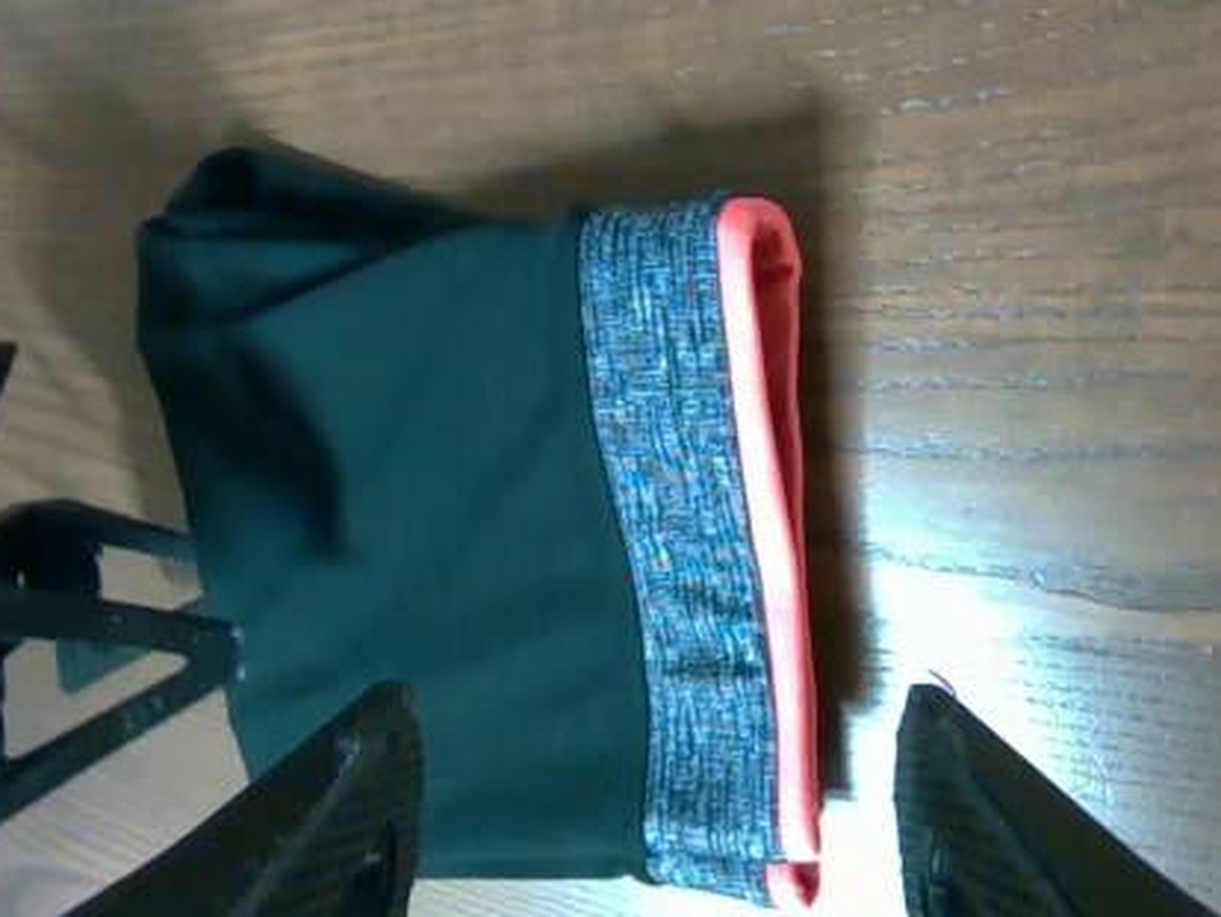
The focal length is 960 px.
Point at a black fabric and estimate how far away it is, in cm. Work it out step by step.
Location: (358, 314)
Endpoints: (341, 176), (450, 875)
Size in pixels = √((450 - 341)² + (875 - 176)²) = 707 px
Physical size ≈ 21.9 cm
Distance = focal length · physical size / size in pixels = 960 · 21.9 / 707 = 29.7 cm
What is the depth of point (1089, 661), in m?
0.236
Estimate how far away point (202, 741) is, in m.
0.386
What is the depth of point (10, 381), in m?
0.398
